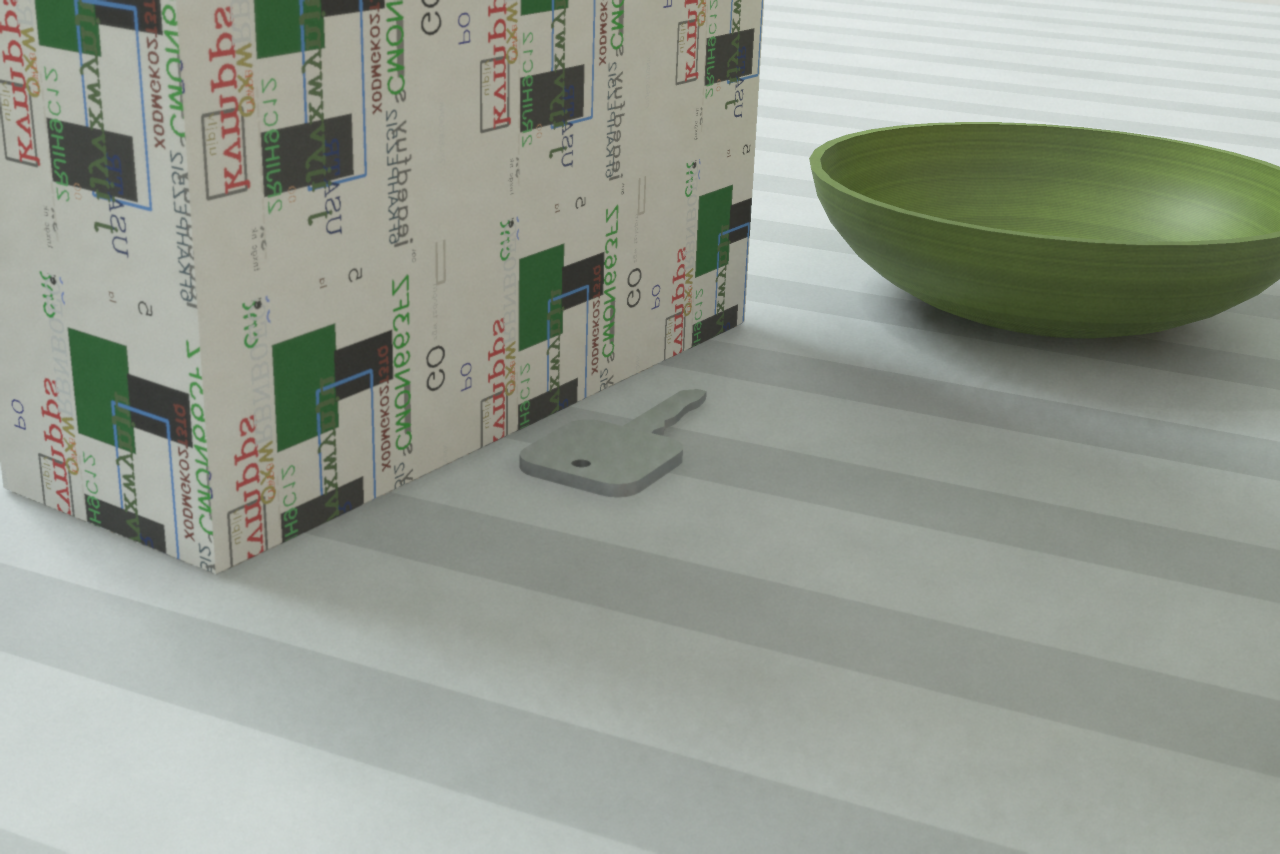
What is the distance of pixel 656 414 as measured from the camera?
36.3 centimetres

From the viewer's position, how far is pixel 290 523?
0.303 m

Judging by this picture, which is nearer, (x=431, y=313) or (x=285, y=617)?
(x=285, y=617)

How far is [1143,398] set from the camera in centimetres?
39.0

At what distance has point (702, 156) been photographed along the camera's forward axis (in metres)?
0.393

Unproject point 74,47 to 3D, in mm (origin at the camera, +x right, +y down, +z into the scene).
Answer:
(-92, -62, 270)

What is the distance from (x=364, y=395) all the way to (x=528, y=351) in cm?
5.1

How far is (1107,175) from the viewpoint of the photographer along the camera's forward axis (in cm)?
49.7

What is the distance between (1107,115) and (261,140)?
1.686 ft

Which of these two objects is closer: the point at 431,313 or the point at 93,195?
the point at 93,195

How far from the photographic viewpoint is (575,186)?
1.156 feet

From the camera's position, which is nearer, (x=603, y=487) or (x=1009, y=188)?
(x=603, y=487)

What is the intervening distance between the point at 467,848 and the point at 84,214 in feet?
0.430

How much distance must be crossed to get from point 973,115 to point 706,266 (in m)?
0.330

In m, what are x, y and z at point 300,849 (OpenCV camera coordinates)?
(-0.045, 0.056, 0.220)

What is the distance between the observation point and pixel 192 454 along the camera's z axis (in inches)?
11.17

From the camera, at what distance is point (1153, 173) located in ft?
1.611
